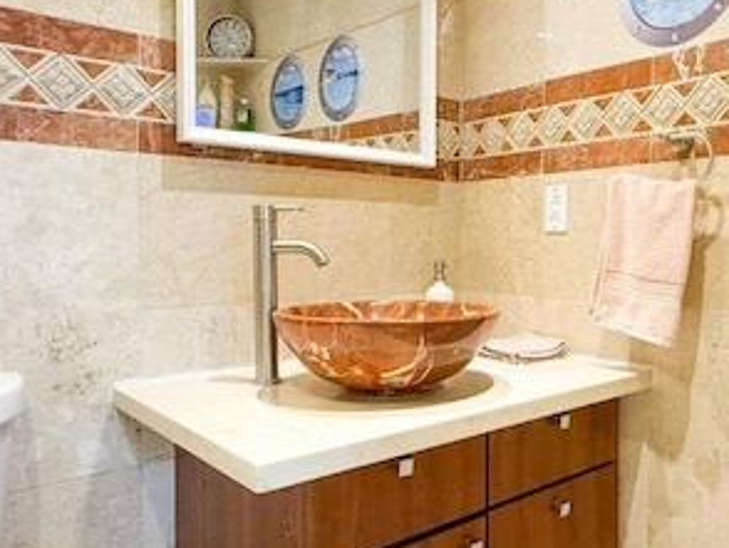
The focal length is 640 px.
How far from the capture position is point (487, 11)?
1.82 meters

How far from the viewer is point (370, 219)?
5.69 ft

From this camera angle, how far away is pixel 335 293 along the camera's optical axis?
1680 millimetres

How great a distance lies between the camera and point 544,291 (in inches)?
65.7

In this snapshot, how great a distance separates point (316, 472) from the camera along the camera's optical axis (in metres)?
0.92

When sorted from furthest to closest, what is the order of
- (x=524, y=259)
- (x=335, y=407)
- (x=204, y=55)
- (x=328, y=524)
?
(x=524, y=259) → (x=204, y=55) → (x=335, y=407) → (x=328, y=524)

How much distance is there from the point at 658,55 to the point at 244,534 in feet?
4.26

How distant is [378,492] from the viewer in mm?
1021

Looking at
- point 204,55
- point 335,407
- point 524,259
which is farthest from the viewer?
point 524,259

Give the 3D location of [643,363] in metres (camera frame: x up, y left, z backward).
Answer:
(-0.21, -0.66, -1.43)

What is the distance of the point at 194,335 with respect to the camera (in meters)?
1.48

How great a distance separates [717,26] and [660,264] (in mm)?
510

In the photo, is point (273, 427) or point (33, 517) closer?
point (273, 427)

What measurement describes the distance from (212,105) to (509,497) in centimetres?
103

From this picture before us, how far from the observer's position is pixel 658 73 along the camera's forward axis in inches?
54.3

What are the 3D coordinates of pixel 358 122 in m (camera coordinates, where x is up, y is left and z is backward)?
(0.39, 0.00, -1.68)

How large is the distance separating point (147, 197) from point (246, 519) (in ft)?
2.26

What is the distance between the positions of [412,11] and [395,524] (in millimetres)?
1350

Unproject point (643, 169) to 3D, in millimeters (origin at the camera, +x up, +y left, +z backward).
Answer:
(239, -651, -1415)

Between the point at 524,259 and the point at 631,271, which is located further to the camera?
the point at 524,259

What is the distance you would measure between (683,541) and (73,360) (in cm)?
133

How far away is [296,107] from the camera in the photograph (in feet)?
5.18

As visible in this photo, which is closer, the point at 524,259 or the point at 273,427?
the point at 273,427
